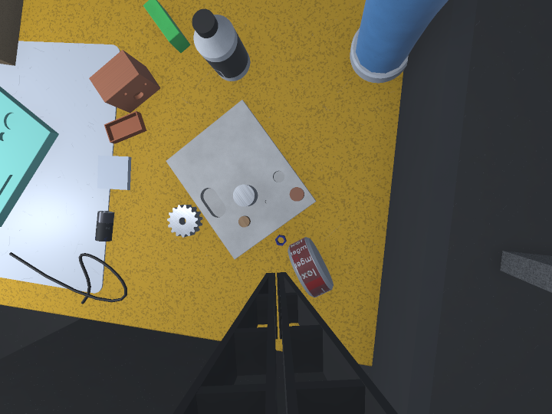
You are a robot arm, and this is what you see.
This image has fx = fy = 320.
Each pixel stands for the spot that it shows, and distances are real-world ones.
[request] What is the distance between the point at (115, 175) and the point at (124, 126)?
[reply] 87mm
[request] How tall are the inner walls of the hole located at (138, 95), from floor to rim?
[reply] 7mm
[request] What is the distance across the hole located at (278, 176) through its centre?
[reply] 19mm
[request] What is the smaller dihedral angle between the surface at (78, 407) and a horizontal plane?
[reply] 90 degrees
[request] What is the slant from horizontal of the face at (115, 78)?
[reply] 0 degrees
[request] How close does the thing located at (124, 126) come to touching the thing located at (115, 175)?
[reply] 22mm
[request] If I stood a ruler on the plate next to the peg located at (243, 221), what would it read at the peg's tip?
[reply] 8mm
